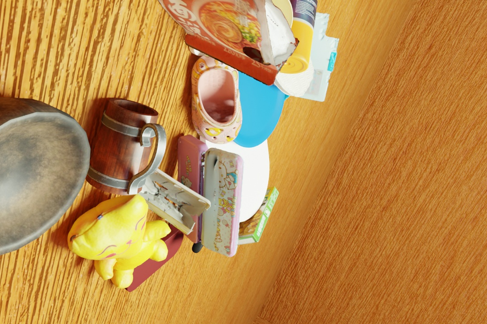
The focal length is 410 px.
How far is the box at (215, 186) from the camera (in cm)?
76.5
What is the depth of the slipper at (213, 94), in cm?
71.7
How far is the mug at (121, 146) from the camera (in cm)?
54.9
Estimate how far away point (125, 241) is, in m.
0.63
